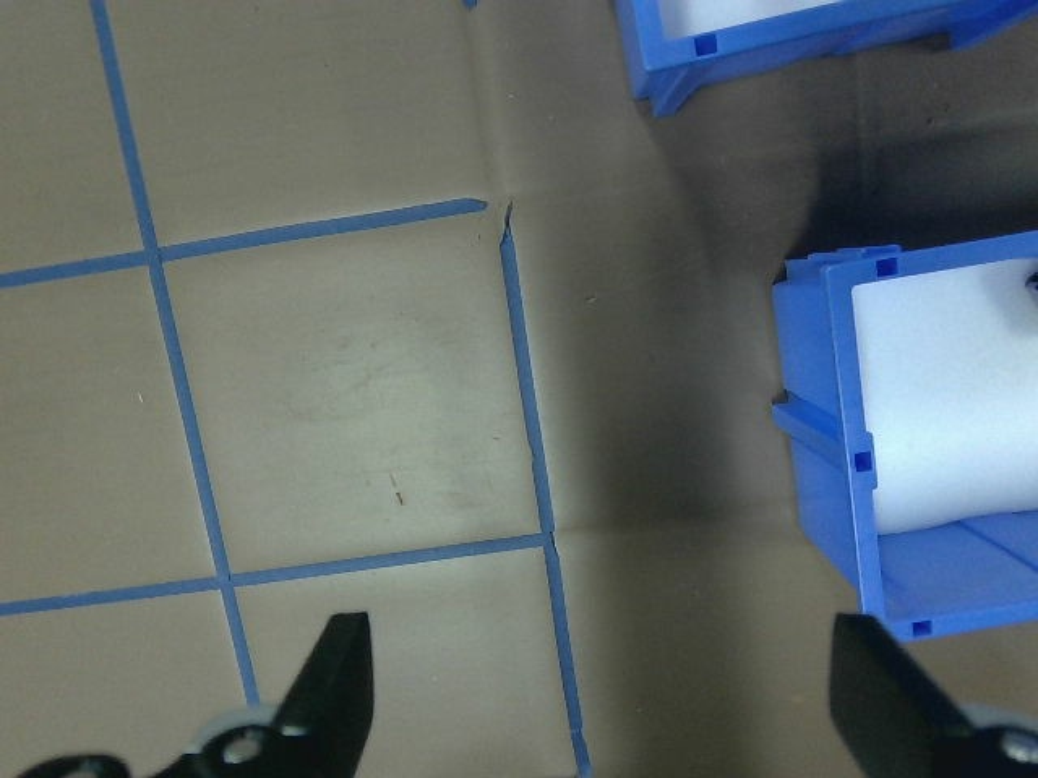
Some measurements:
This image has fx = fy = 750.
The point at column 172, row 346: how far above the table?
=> 0.0 cm
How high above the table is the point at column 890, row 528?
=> 1.8 cm
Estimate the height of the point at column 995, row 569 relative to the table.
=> 8.4 cm
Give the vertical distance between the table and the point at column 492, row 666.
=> 0.0 cm
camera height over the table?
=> 50.9 cm
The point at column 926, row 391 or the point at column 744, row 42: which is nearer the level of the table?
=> The point at column 926, row 391
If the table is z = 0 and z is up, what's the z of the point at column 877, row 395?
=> 1.5 cm
